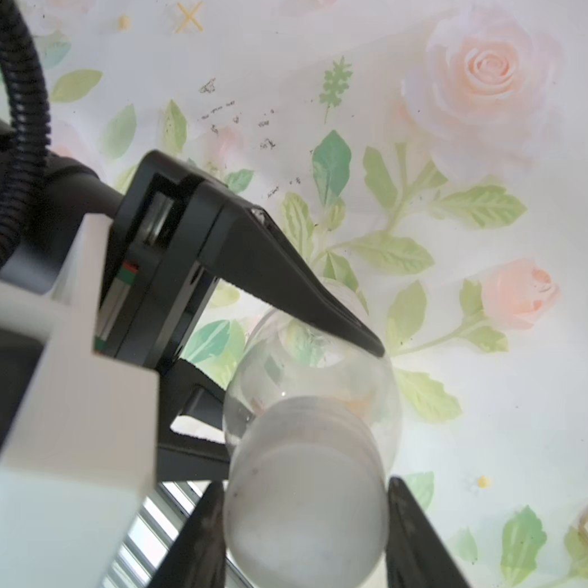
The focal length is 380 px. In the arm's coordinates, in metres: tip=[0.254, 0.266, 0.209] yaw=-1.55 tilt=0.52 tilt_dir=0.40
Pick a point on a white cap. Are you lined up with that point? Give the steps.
White cap: at (305, 499)
Spot straight below the gripper: (307, 494)
Gap right in the image ≈ 0.002 m
Gap up in the image ≈ 0.006 m
Image right, in the arm's axes = (cos(yaw), sin(yaw)) = (cos(-1.55), sin(-1.55)) = (0.021, -1.000)
Image up, in the arm's axes = (-sin(yaw), cos(yaw)) = (1.000, 0.021)
Move = gap right * image right + gap up * image up = 0.002 * (0.021, -1.000) + 0.006 * (1.000, 0.021) = (0.006, -0.002) m
Goal = tip + move = (0.254, 0.266) + (0.006, -0.002) = (0.260, 0.264) m
Length of the move = sqrt(0.006^2 + (-0.002)^2) = 0.006 m
Lined up (within 0.02 m)? 0.006 < 0.02, so yes
